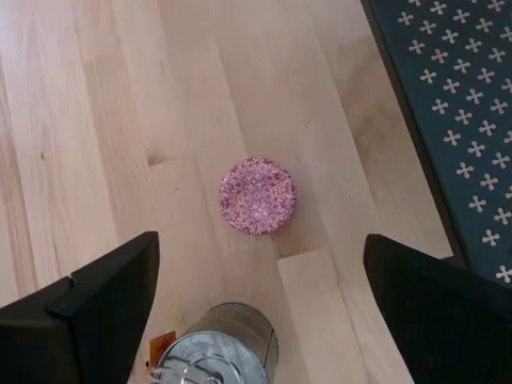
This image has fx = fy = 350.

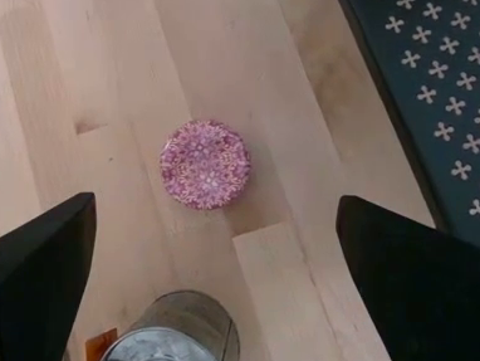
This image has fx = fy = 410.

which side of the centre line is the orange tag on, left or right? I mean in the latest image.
left
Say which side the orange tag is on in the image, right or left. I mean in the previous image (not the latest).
left
